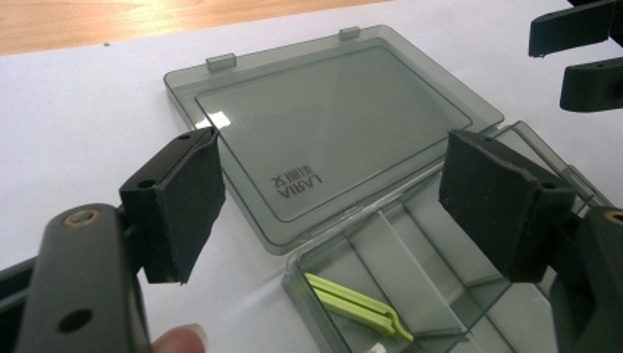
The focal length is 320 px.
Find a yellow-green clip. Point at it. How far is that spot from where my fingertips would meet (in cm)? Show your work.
Where the fingertips would meet: pixel (325, 162), depth ≈ 10.8 cm
Yellow-green clip: pixel (351, 305), depth ≈ 15.7 cm
Ahead = object depth − fingertip depth = 15.7 − 10.8 = 4.9 cm
Right of the fingertips ≈ 1.5 cm
Down from the fingertips ≈ 6.8 cm
Distance = √(ahead² + right² + down²) = √(4.9² + 1.5² + 6.8²) = 8.5 cm
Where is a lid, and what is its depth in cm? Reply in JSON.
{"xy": [334, 109], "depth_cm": 23.5}
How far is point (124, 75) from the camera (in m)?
0.200
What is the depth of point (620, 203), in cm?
27.7
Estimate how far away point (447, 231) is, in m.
0.190
